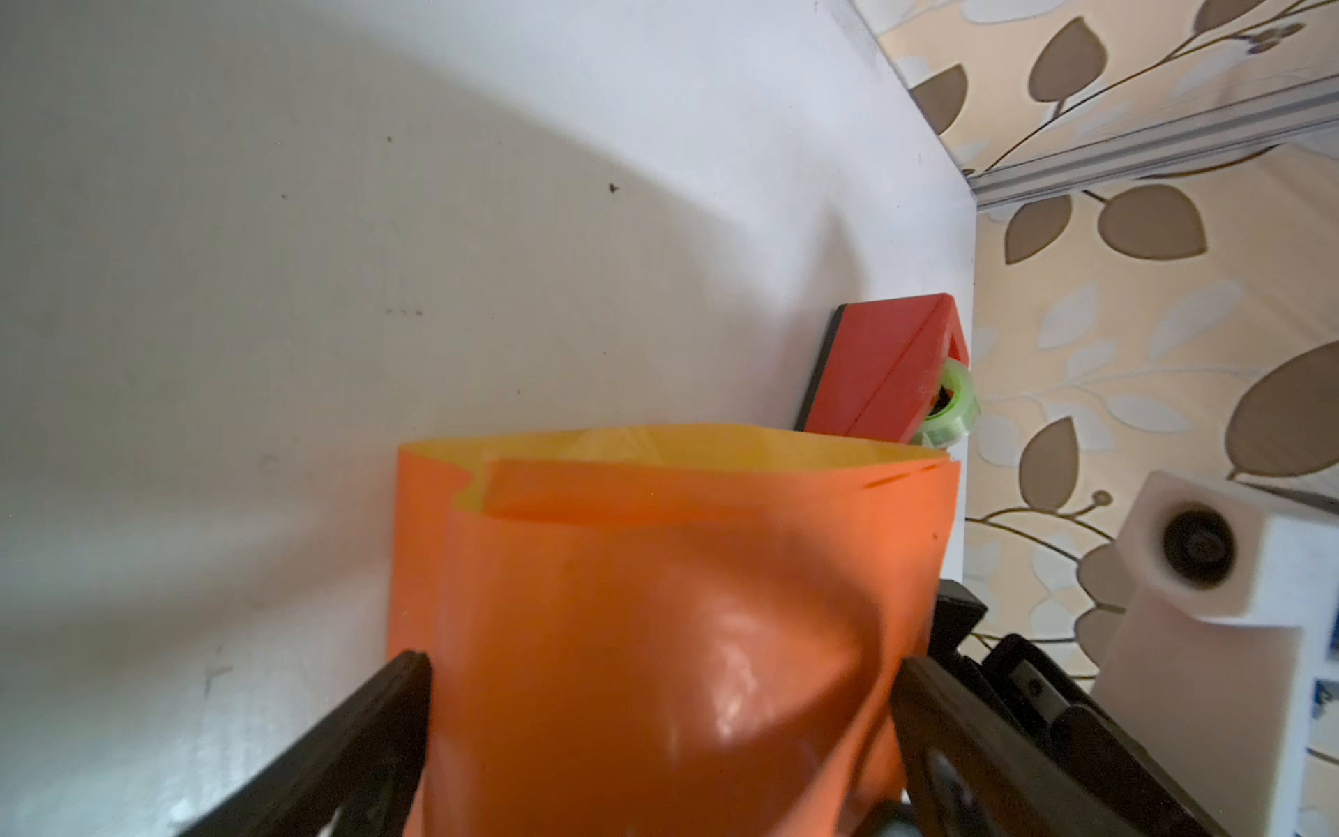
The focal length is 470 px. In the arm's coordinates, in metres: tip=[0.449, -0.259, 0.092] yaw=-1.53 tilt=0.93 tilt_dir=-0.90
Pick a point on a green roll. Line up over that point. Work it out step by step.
Green roll: pixel (950, 423)
Spot straight below the gripper: (664, 688)
Offset right in the image ≈ 0.203 m
Offset up in the image ≈ 0.052 m
Image right, in the arm's axes = (cos(yaw), sin(yaw)) = (cos(-1.53), sin(-1.53)) = (0.041, -0.999)
Image up, in the arm's axes = (-sin(yaw), cos(yaw)) = (0.999, 0.041)
Move = offset right × image right + offset up × image up = 0.203 × (0.041, -0.999) + 0.052 × (0.999, 0.041) = (0.060, -0.201) m
Target = tip + move = (0.449, -0.259) + (0.060, -0.201) = (0.509, -0.460) m
Distance to move = √(0.060² + (-0.201)²) = 0.210 m
Already lined up (within 0.02 m)? 0.210 ≥ 0.02, so no
